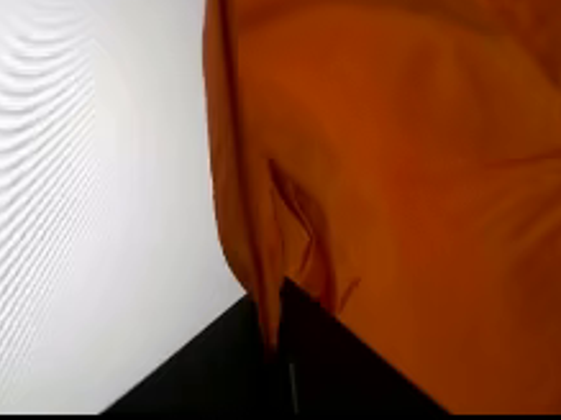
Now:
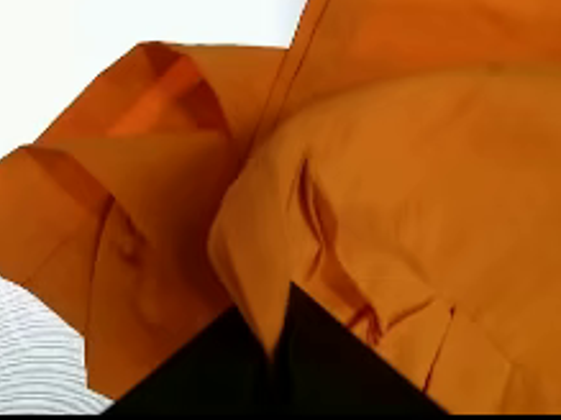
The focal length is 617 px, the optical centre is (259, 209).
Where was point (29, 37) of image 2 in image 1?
[55, 166]
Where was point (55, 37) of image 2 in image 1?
[73, 168]
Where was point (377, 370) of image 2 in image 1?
on the gripper
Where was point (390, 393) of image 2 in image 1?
on the gripper
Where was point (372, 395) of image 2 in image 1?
on the gripper
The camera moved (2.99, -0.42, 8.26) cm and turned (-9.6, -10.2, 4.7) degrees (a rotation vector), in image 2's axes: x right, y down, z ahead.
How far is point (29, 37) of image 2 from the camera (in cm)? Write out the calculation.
Same point in image 1: (55, 166)
Lens distortion: small
Without the rotation = (55, 166) rotated by (9.6, 10.2, -4.7) degrees = (161, 76)
Disparity in x = 161 - 29 = 132 px
Pixels from centre = 161 - 259 = -98 px
Depth = (focal length * move right - pixels from centre * move ahead) / disparity = (617 * 2.99 - (-98) * 8.26) / 132 = (1844.83 - (-809.48)) / 132 = 2654.31 / 132 = 20.1 cm
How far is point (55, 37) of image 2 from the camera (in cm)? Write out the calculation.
Same point in image 1: (73, 168)
Lens distortion: small
Without the rotation = (73, 168) rotated by (9.6, 10.2, -4.7) degrees = (178, 76)
Disparity in x = 178 - 55 = 123 px
Pixels from centre = 178 - 259 = -81 px
Depth = (focal length * move right - pixels from centre * move ahead) / disparity = (617 * 2.99 - (-81) * 8.26) / 123 = (1844.83 - (-669.06)) / 123 = 2513.89 / 123 = 20.4 cm
